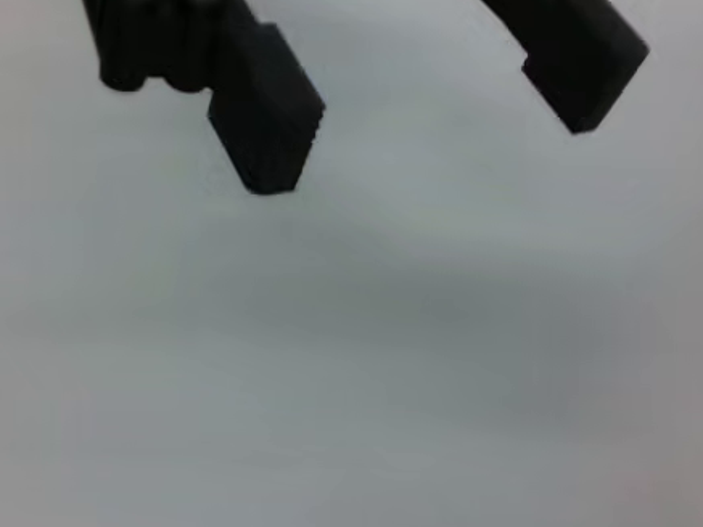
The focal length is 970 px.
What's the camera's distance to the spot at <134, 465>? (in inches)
Depth: 10.1 in.
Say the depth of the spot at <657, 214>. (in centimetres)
That's 33.5 cm.
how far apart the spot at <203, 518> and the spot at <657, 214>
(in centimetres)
Roughly 18.5 cm in a straight line.
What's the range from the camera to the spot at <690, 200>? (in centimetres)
34.1 cm.
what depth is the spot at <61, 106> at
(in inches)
Its depth is about 13.6 in.
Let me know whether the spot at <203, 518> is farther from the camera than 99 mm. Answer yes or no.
yes
